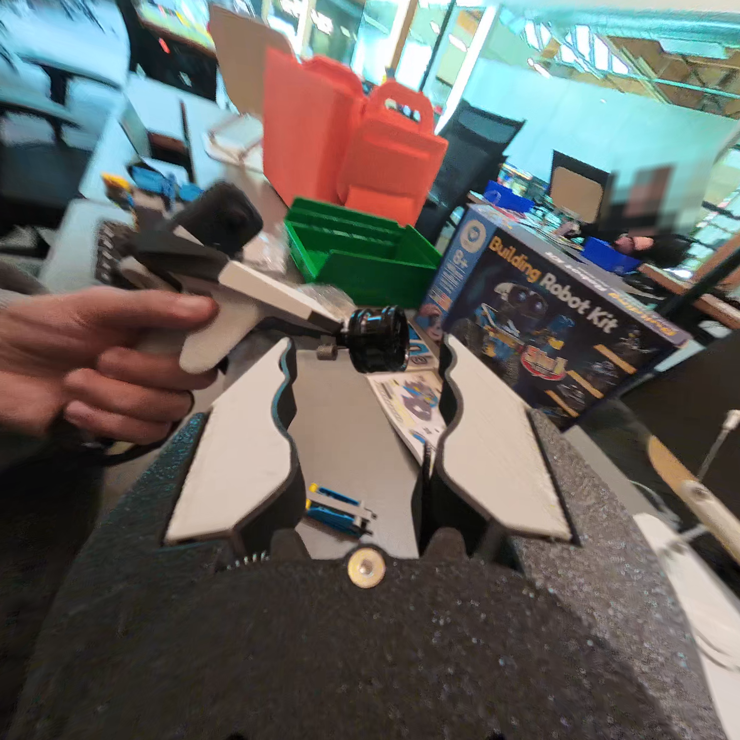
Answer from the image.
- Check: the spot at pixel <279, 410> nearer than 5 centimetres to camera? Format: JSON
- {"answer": false}
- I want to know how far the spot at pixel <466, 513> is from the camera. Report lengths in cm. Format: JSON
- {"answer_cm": 6.6}
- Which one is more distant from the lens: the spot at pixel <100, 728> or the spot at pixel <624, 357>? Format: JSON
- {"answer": "spot at pixel <624, 357>"}
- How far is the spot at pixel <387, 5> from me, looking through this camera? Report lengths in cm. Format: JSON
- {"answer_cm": 444.7}
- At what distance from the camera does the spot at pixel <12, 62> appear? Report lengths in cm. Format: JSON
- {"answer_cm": 253.1}
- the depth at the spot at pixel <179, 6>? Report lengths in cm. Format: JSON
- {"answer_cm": 361.5}
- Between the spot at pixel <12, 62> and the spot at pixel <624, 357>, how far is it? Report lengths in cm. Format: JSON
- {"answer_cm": 460.4}
